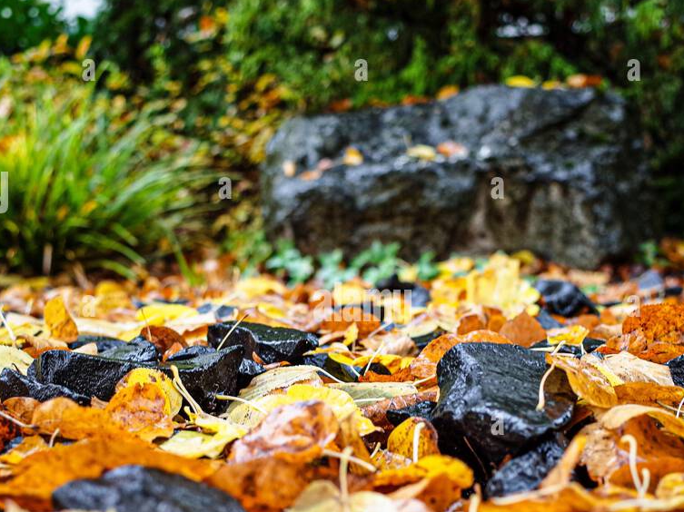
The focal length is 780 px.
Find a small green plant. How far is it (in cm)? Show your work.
Location: (350, 268)
Edges: (262, 264), (436, 267)
Span in pixels = sqrt((436 - 262)^2 + (267 - 264)^2) = 174 px
Real span: about 23.4 cm
Depth = focal length * real span / span in pixels = 780 * 23.4 / 174 = 104.9 cm
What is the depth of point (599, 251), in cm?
103.8
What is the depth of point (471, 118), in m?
1.088
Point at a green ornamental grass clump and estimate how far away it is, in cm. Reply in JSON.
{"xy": [4, 139], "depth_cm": 112.9}
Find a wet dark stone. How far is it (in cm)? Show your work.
Location: (451, 194)
Edges: (263, 181), (646, 173)
Span in pixels = sqrt((646 - 263)^2 + (181 - 173)^2) = 383 px
Real span: about 52.5 cm
Depth = focal length * real span / span in pixels = 780 * 52.5 / 383 = 106.9 cm
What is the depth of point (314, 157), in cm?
112.5
